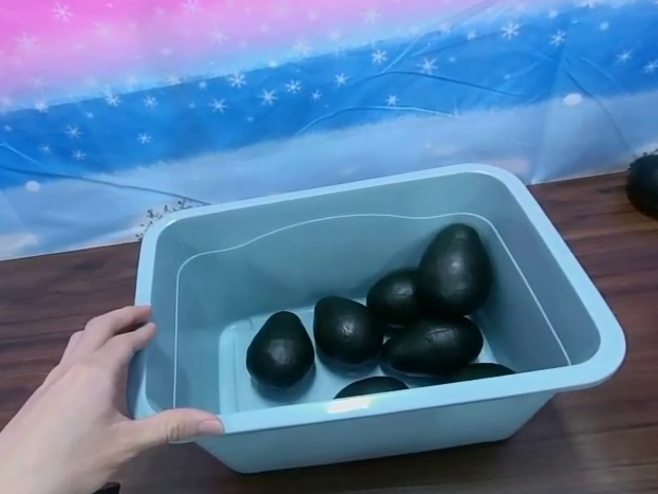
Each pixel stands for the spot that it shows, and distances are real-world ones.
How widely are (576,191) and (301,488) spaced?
51.1 cm

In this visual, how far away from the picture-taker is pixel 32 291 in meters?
0.647

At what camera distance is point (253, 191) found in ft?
2.167

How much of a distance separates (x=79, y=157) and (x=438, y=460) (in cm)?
51.1

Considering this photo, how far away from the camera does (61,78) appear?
1.680 feet

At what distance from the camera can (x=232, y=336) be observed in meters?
0.559

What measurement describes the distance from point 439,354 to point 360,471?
136 mm

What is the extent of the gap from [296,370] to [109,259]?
33.3cm

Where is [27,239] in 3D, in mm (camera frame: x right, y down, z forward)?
(-392, -12, 649)

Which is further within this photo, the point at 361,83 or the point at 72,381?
the point at 361,83

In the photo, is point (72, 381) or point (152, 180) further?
point (152, 180)

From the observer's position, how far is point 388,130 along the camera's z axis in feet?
2.088

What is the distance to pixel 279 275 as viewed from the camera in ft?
1.912

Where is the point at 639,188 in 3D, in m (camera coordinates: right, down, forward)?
(0.364, -0.076, 0.679)

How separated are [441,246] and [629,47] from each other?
32.8cm

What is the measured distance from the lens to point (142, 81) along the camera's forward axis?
0.534 metres

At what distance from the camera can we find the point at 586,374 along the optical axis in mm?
341

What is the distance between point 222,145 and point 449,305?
0.325m

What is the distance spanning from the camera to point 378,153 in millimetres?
655

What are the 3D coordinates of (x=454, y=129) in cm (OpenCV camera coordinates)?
(14.5, -15.3, 64.8)
